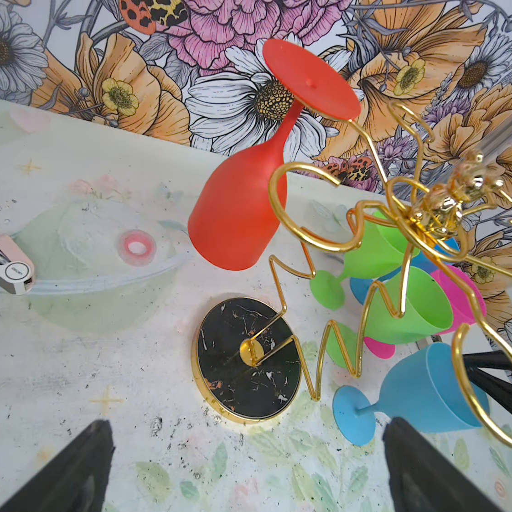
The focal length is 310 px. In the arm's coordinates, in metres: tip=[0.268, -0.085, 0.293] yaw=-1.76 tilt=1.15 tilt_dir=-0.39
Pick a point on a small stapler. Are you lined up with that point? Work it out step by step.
Small stapler: pixel (1, 261)
Where the gripper would land if lowered straight down: (129, 491)
Gap right in the image ≈ -0.178 m
Gap up in the image ≈ 0.191 m
Image right, in the arm's axes = (cos(yaw), sin(yaw)) = (cos(-1.76), sin(-1.76)) = (-0.188, -0.982)
Image up, in the arm's axes = (-sin(yaw), cos(yaw)) = (0.982, -0.188)
Move = gap right × image right + gap up × image up = -0.178 × (-0.188, -0.982) + 0.191 × (0.982, -0.188) = (0.221, 0.139) m
Target = tip + move = (0.268, -0.085) + (0.221, 0.139) = (0.489, 0.054) m
Length of the move = √(0.221² + 0.139²) = 0.261 m
Lined up (within 0.02 m)? 0.261 ≥ 0.02, so no
